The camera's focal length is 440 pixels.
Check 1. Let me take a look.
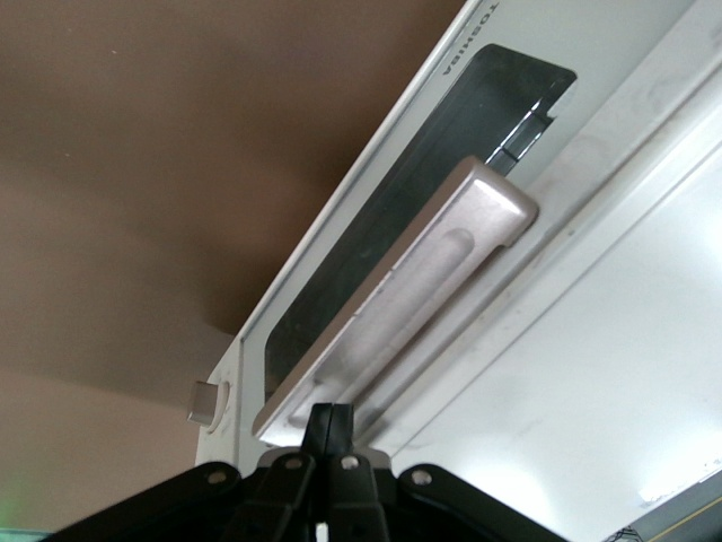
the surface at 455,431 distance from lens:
6in
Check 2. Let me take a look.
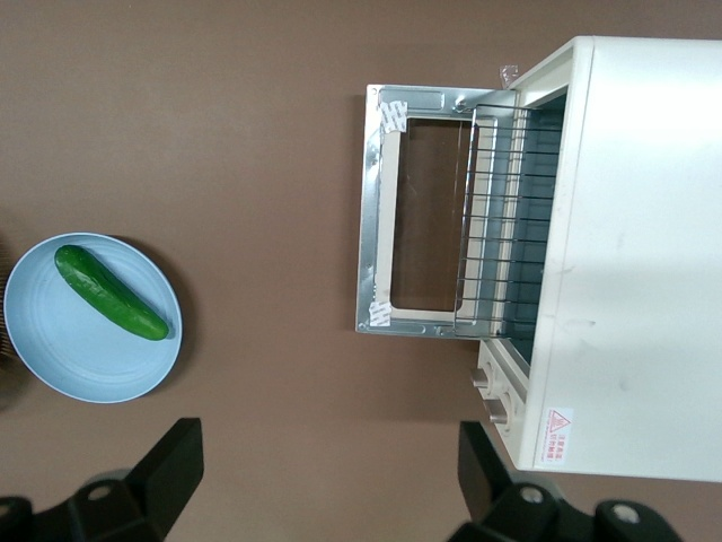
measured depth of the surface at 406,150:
21in
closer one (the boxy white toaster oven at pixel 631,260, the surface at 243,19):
the boxy white toaster oven at pixel 631,260
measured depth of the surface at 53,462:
24in
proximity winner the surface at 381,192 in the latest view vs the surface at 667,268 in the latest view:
the surface at 667,268 in the latest view
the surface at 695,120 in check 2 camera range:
12in
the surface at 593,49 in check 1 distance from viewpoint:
6in
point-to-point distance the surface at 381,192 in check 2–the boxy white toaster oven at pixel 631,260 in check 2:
10in
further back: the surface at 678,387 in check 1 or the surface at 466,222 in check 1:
the surface at 678,387 in check 1
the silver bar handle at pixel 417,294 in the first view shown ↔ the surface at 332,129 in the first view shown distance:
8in
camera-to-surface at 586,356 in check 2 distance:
14in
